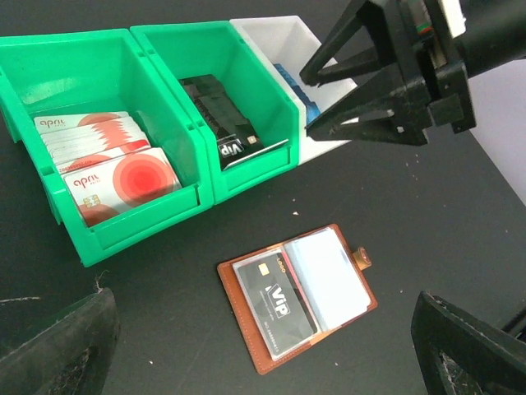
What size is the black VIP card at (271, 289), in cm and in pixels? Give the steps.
Actual size: about 8.5 cm
Opposite edges: (258, 258), (295, 345)
Size in pixels = sqrt((295 - 258)^2 + (345 - 258)^2) = 95 px
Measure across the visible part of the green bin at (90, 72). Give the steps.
Actual size: about 17.7 cm
Opposite edges: (52, 34), (158, 232)
Size in pixels = sqrt((158 - 52)^2 + (232 - 34)^2) = 225 px
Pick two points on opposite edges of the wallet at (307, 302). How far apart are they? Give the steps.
Actual size: about 9.8 cm
Opposite edges: (284, 241), (321, 338)
Size in pixels = sqrt((321 - 284)^2 + (338 - 241)^2) = 104 px
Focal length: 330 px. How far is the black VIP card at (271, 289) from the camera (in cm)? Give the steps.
Distance = focal length * actual size / size in pixels = 330 * 8.5 / 95 = 29.5 cm
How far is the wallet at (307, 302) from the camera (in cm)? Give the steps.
Distance = focal length * actual size / size in pixels = 330 * 9.8 / 104 = 31.1 cm
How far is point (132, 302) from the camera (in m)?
0.260
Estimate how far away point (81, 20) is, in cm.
37.3
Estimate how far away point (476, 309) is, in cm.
41.8
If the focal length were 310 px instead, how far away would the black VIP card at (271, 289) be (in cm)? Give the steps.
Distance = focal length * actual size / size in pixels = 310 * 8.5 / 95 = 27.7 cm
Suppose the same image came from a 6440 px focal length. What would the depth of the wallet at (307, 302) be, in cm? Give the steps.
Distance = focal length * actual size / size in pixels = 6440 * 9.8 / 104 = 606.8 cm
